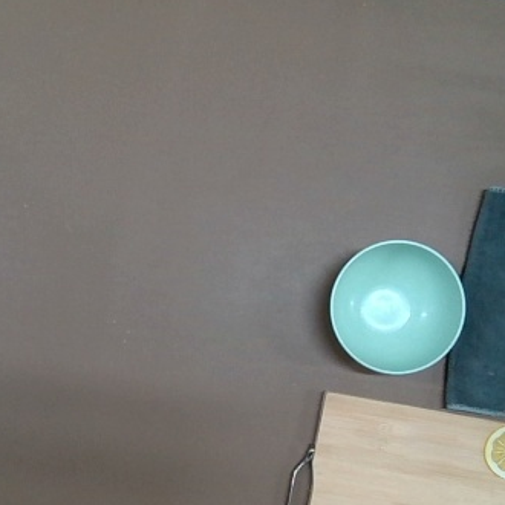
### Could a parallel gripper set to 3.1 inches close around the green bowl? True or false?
false

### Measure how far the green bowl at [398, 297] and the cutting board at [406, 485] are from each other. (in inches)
7.9 inches

